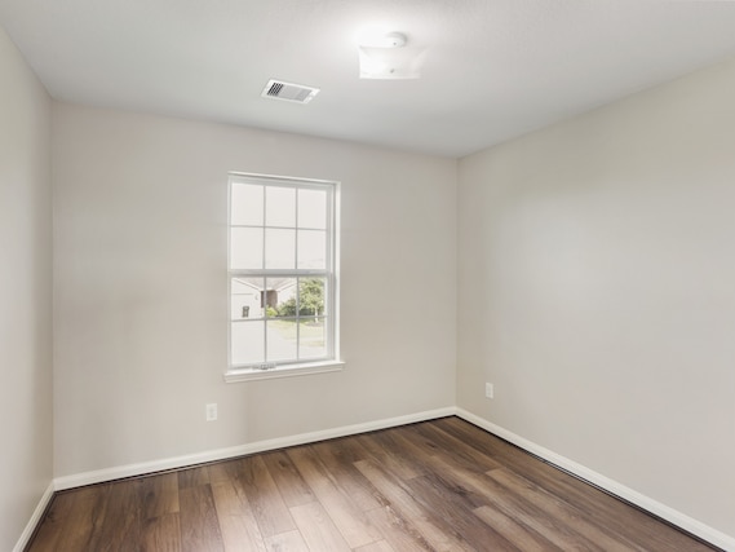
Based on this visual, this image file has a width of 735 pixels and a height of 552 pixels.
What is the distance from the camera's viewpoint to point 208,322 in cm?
288

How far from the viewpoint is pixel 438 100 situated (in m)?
2.53

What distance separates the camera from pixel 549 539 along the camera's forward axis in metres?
2.10

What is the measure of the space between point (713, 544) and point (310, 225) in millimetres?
3091

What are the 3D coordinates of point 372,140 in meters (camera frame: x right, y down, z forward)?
(0.04, -1.11, 3.31)

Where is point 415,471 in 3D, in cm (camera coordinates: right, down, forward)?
(33, 135, 281)

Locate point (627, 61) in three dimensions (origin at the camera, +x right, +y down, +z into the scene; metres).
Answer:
(1.30, -1.07, 2.05)

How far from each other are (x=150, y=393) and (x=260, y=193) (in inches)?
63.7

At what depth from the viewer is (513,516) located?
2.30m

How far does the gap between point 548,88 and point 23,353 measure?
3144 mm

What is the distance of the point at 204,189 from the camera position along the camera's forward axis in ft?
9.40

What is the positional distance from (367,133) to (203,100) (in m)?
1.21

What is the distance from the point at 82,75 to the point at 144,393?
1.94 metres

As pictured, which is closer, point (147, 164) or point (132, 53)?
point (132, 53)

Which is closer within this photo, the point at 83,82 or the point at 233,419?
the point at 83,82

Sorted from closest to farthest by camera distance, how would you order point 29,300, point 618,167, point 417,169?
1. point 29,300
2. point 618,167
3. point 417,169

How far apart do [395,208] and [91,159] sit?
7.44ft

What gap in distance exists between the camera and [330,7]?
163 centimetres

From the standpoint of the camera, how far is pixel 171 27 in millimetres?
1751

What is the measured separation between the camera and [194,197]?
2.83m

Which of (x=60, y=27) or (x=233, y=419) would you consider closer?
(x=60, y=27)

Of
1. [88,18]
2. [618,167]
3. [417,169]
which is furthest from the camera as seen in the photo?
[417,169]

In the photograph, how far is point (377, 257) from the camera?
3.52 metres
